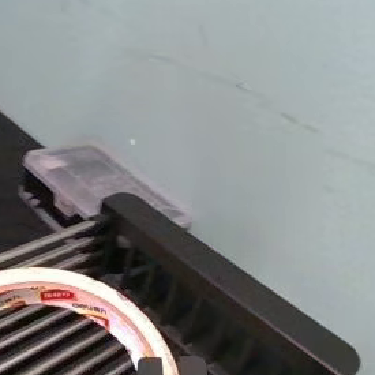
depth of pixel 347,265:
408 mm
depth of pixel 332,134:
396 mm
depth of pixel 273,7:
409 mm
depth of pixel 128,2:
513 mm
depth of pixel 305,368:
328 mm
